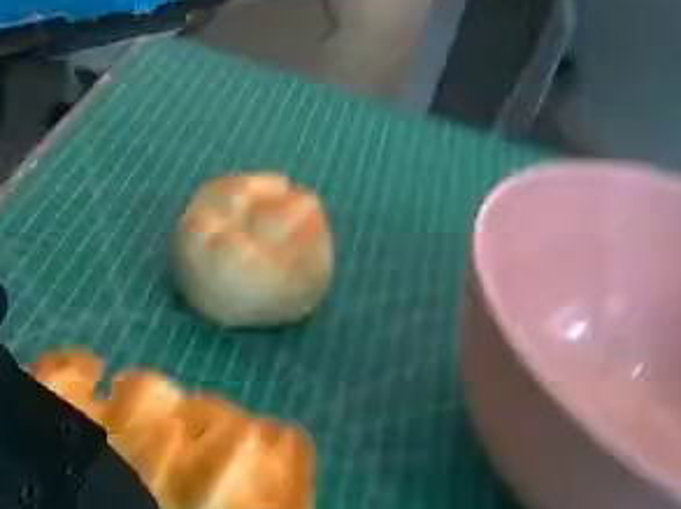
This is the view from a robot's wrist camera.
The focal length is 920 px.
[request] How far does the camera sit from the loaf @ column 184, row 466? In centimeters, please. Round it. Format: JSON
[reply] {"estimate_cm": 29}
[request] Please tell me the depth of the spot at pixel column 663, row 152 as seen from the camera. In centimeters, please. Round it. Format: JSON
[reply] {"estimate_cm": 121}
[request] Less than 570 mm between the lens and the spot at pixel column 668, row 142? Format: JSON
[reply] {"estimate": false}
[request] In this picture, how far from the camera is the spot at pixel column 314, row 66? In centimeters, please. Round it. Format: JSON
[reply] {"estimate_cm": 202}
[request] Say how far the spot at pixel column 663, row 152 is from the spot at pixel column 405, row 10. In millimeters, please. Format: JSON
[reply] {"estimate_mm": 1283}
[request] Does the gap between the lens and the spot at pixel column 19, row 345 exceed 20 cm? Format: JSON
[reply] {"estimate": true}
